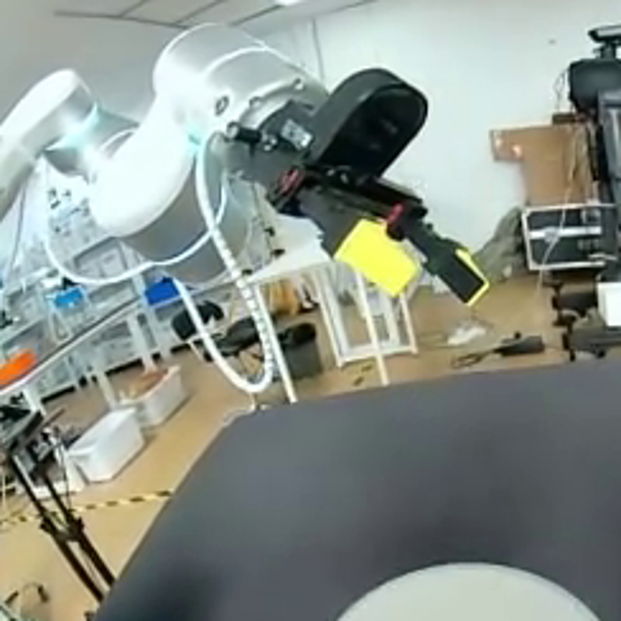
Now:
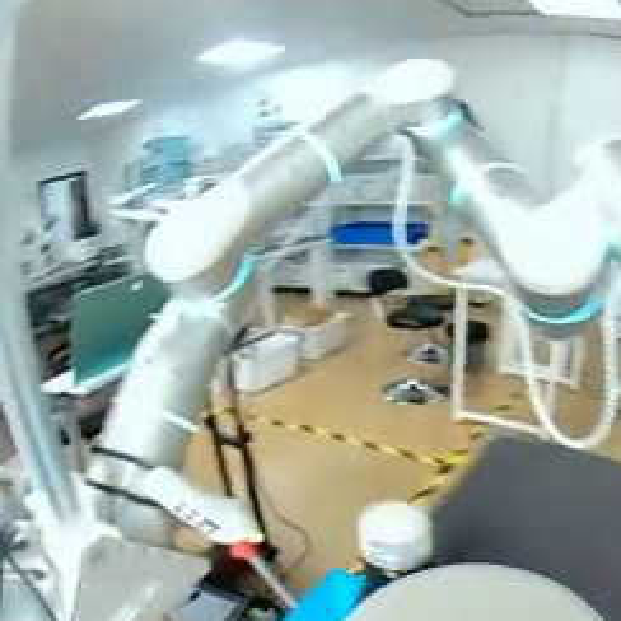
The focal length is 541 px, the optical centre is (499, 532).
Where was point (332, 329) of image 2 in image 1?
[167, 388]
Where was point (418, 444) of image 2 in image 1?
hidden
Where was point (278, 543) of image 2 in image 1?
hidden
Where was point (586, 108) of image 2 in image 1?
hidden
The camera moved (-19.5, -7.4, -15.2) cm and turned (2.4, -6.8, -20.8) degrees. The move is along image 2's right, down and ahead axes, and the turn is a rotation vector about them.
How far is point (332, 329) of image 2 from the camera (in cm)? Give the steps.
Same point in image 1: (167, 388)
Lens distortion: too large to triangulate
Depth by eye ≈ 304.4 cm
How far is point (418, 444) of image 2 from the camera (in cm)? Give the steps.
Same point in image 1: hidden, so can't triangulate
Depth by eye ≈ 231.1 cm
